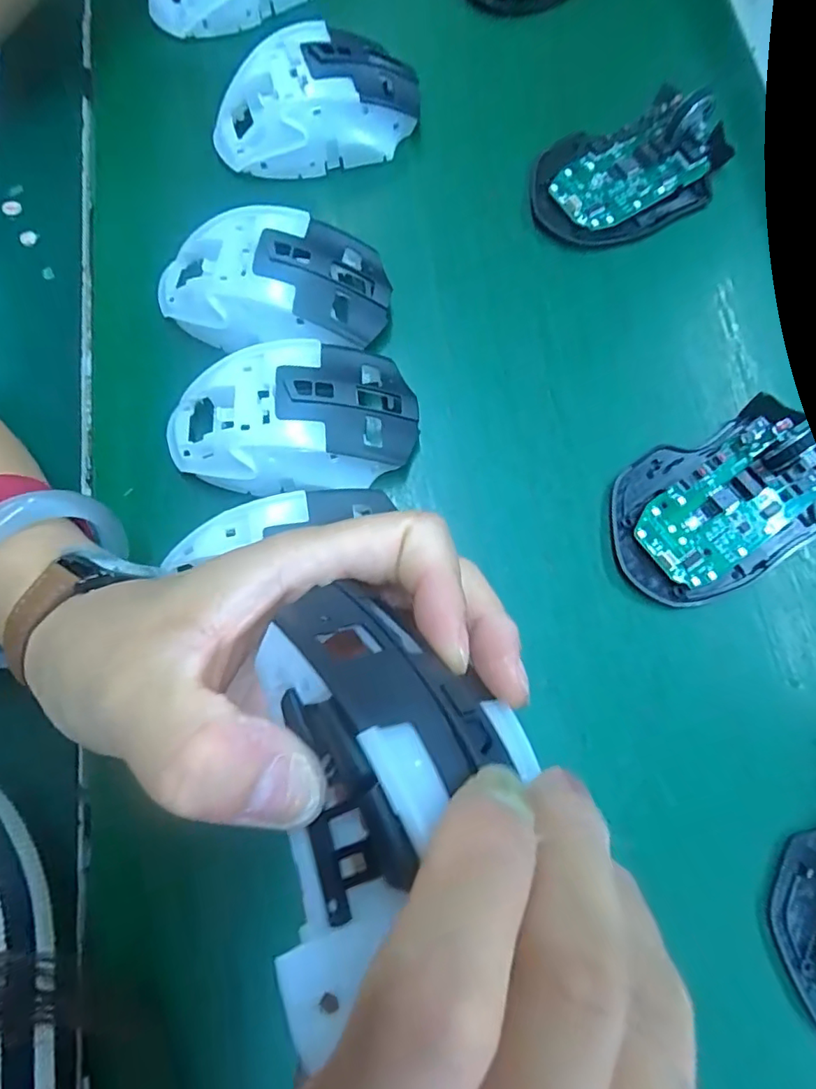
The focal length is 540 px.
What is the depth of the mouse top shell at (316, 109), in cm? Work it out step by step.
Opposite edges: (221, 104), (420, 104)
Actual span ≈ 11.0 cm
Span in the image = 420 − 221 = 199 px
Distance = focal length × actual span ÷ span in the image = 540 × 11.0 ÷ 199 = 29.8 cm
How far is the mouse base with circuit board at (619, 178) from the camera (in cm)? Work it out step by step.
Opposite edges: (534, 223), (723, 125)
Actual span ≈ 11.7 cm
Span in the image = √((723 − 534)² + (223 − 125)²) = 213 px
Distance = focal length × actual span ÷ span in the image = 540 × 11.7 ÷ 213 = 29.7 cm
